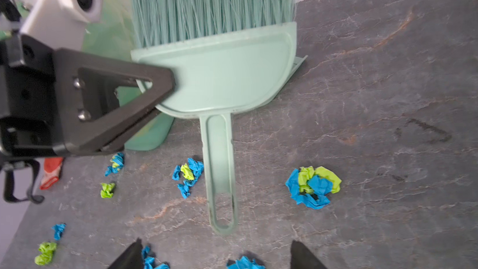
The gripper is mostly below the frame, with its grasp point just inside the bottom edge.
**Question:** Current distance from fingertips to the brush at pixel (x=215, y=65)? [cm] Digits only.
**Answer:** 11.2

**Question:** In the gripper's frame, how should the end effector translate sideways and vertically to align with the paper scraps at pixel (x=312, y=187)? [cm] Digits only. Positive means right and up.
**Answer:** [12.7, -7.4]

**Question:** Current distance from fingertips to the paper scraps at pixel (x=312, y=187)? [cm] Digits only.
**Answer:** 20.2

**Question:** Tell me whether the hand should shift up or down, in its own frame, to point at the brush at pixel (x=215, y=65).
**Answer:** up

